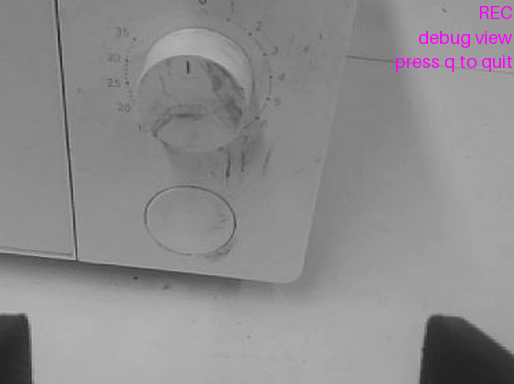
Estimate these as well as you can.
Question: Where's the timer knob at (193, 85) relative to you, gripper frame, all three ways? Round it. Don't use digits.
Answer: left by zero inches, up by one inch, forward by four inches

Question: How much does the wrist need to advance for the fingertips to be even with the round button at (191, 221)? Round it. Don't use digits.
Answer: six inches

